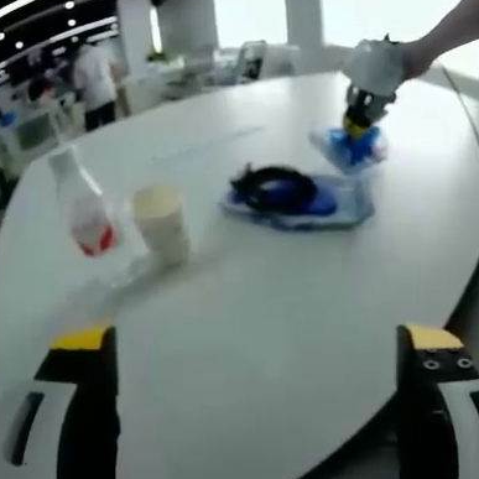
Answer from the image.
Working leftmost-first in the camera view, which should be grasped before the other, the bottle @ x=87, y=209 or the white paper cup?
A: the white paper cup
B: the bottle
Answer: B
With only leftward moves allowed in the camera's view, which of the white paper cup or the bottle @ x=87, y=209 should be moved to close the gap between them?
A: the white paper cup
B: the bottle
Answer: A
